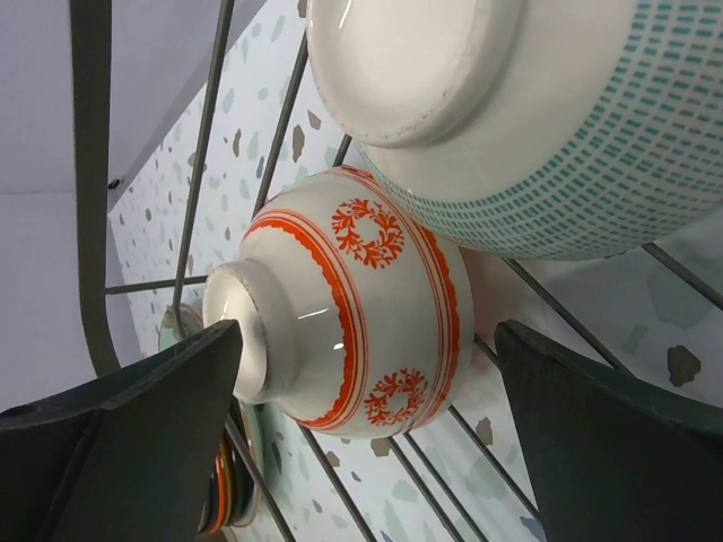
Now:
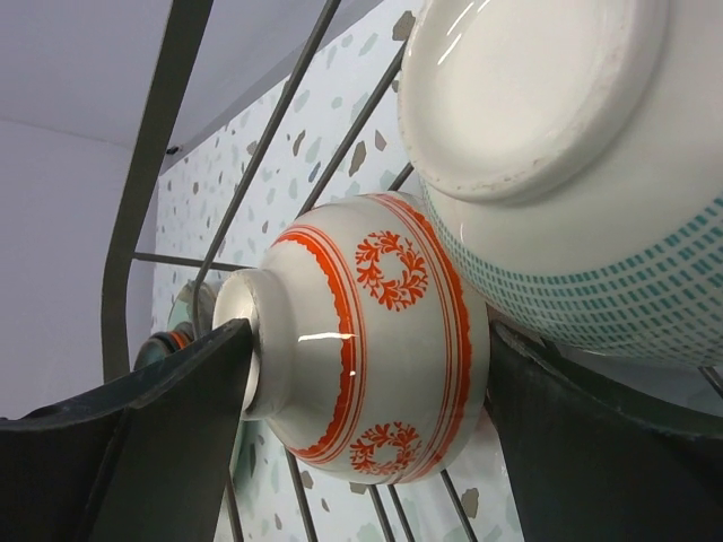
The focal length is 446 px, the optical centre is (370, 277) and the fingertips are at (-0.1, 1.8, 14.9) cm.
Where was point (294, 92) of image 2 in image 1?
[216, 93]
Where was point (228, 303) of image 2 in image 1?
[216, 299]
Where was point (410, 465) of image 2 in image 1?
[421, 407]
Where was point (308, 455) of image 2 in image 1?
[326, 422]
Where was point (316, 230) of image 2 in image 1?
[288, 212]
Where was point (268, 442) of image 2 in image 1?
[287, 435]
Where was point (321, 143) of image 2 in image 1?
[259, 138]
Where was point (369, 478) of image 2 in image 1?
[387, 429]
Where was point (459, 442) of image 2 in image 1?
[458, 377]
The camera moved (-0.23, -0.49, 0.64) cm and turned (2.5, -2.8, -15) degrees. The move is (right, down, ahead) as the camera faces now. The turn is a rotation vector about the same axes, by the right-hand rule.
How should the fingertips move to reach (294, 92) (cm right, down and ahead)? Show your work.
Same point in image 1: (216, 93)
Lens distortion: small
With the camera's turn undone = (216, 93) rotated by (-2.5, 2.8, 15) degrees = (291, 88)
Parallax in y = 88 - 92 = -4 px, too small to triangulate
Depth ≈ 14.3 cm
Right of the camera = (x - centre x) × depth / focal length = (294 - 370) × 14.3 / 446 = -2.4 cm
Down from the camera = (y - centre y) × depth / focal length = (92 - 277) × 14.3 / 446 = -5.9 cm
From the fingertips = (right, down, depth) - fingertips = (-2.4, -5.9, 14.3) - (-0.1, 1.8, 14.9) = (-2.3, -7.7, -0.6) cm
If I closed now, would that point be between the fingertips? no
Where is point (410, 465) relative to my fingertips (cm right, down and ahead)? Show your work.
Same point in image 1: (421, 407)
Lens distortion: small
With the camera's turn undone = (421, 407) rotated by (-2.5, 2.8, 15) degrees = (405, 441)
Parallax in y = 441 - 465 = -24 px
Pixels from centre = 441 - 277 = 164 px
Depth = (focal length × move down - pixels from centre × move ahead) / parallax = (446 × (-0.49) - 164 × 0.64) / (-24) = (-218.54 - 104.96) / (-24) = -323.5 / (-24) = 13.5 cm
Right of the camera = (x - centre x) × depth / focal length = (410 - 370) × 13.5 / 446 = 1.2 cm
Down from the camera = (y - centre y) × depth / focal length = (465 - 277) × 13.5 / 446 = 5.7 cm
From the fingertips = (right, down, depth) - fingertips = (1.2, 5.7, 13.5) - (-0.1, 1.8, 14.9) = (1.3, 3.9, -1.4) cm
If I closed now, would that point be between the fingertips? maybe
